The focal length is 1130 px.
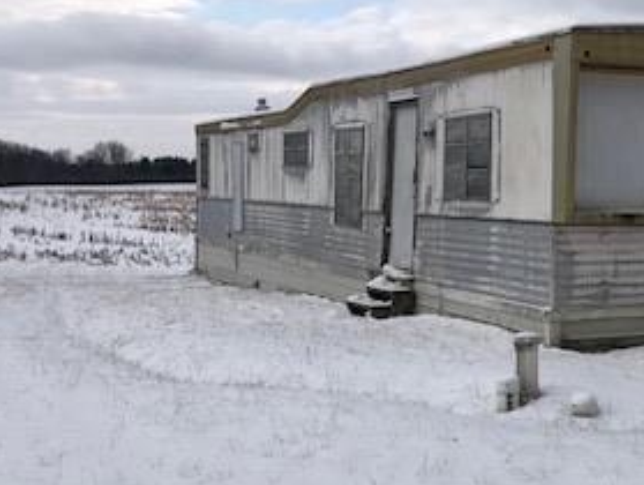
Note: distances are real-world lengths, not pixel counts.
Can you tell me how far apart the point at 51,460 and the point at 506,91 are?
6578 mm

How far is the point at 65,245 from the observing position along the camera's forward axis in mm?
33391

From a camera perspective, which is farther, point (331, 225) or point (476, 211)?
point (331, 225)

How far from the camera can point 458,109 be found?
1291cm

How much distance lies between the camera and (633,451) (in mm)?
6845

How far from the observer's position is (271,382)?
9.60 m

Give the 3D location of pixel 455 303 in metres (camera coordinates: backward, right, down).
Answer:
(-13.02, 1.55, 0.71)

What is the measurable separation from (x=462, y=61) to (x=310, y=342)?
3.63 meters

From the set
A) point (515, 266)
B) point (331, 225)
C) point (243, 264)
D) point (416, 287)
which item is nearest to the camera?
point (515, 266)

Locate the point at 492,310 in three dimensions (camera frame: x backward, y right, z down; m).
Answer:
(-12.16, 1.85, 0.74)

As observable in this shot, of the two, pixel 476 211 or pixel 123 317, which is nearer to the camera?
pixel 476 211

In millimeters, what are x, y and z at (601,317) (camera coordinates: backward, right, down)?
(-11097, 2783, 757)

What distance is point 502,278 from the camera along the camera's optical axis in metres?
12.0

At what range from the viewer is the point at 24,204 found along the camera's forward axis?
186 ft

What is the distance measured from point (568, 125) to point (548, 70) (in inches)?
27.1

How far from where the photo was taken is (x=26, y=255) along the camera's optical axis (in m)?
29.1

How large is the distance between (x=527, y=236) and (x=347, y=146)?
5270 mm

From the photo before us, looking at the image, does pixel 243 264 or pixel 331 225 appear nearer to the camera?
pixel 331 225

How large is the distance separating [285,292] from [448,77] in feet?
23.1

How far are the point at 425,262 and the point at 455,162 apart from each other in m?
1.45

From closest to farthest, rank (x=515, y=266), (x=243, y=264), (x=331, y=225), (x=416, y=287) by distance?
(x=515, y=266) < (x=416, y=287) < (x=331, y=225) < (x=243, y=264)

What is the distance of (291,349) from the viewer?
37.2 feet

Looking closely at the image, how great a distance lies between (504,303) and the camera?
11920 millimetres
